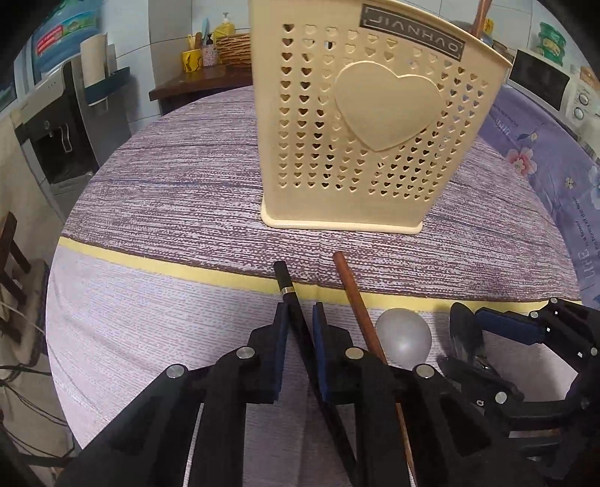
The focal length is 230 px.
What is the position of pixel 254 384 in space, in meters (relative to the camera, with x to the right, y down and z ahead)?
(-0.015, 0.044, 0.066)

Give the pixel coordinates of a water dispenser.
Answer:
[56,131]

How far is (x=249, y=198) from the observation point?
18.3 cm

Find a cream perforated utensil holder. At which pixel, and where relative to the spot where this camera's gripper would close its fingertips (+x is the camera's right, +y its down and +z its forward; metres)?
(375, 124), offset (0.038, -0.099, -0.032)

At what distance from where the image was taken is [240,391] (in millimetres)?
61

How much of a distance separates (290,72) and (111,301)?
0.177 m

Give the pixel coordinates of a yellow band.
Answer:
[150,262]

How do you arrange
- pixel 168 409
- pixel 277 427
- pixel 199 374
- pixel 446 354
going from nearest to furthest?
pixel 168 409 < pixel 199 374 < pixel 277 427 < pixel 446 354

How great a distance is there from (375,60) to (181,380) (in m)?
0.147

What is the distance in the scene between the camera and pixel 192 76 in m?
0.572

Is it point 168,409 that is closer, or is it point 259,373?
point 168,409

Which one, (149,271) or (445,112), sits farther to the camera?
(149,271)

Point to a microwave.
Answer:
(536, 82)

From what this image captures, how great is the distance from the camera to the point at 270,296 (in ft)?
0.443

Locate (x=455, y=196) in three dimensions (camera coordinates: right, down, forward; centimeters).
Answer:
(17.6, -6.3, 21.4)

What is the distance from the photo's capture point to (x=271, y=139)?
11.0 centimetres

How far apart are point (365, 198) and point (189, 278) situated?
0.418 ft

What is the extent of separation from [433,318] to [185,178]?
24.1cm

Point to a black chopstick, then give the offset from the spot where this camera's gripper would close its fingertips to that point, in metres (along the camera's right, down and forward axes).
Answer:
[287, 285], offset (-0.008, -0.015, 0.004)

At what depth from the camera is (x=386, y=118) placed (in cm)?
9.5

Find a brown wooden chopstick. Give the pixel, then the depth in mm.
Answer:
[353, 296], 133 mm

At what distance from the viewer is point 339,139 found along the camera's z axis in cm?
10.9

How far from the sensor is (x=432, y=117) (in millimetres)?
91
